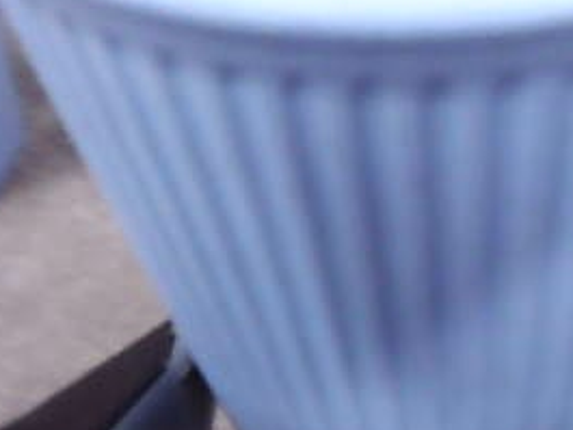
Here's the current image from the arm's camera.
**Question:** What distance is the surface at (70,197) from the camera at, in centimetres?
**Answer:** around 22.8cm

**Question:** Who's closer to the camera, the surface at (260,320) or the surface at (234,24)?
**Answer:** the surface at (234,24)

**Question:** So how far away from us is the surface at (297,245) in this picture, in centimetres?
**Answer:** around 6.8cm

**Question:** What's the as-the-crow-flies distance from the surface at (126,301) to the surface at (234,24), in centimetres?
**Answer:** around 16.0cm

**Question:** Depth of the surface at (126,301) from the viewer, in centimetres?
**Answer:** around 20.7cm

